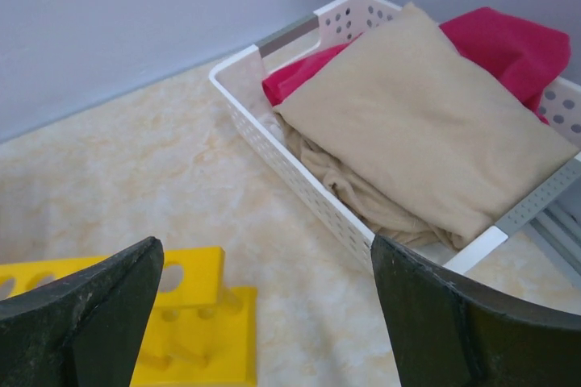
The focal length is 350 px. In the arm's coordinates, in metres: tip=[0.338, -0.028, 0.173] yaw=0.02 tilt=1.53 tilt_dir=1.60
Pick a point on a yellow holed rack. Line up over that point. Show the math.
Yellow holed rack: pixel (198, 347)
Spot straight below the gripper: (309, 344)
Gap right in the image ≈ -0.086 m
Gap up in the image ≈ -0.001 m
Image right, in the arm's axes = (cos(yaw), sin(yaw)) = (cos(0.02), sin(0.02)) = (1.000, 0.020)
Image up, in the arm's axes = (-sin(yaw), cos(yaw)) = (-0.020, 1.000)
Move = gap right · image right + gap up · image up = -0.086 · (1.000, 0.020) + (-0.001) · (-0.020, 1.000) = (-0.086, -0.003) m
New position = tip + move = (0.338, -0.028) + (-0.086, -0.003) = (0.252, -0.031) m
Length of the move = √((-0.086)² + (-0.003)²) = 0.086 m
Lined up before the move (within 0.02 m)? 0.086 ≥ 0.02, so no
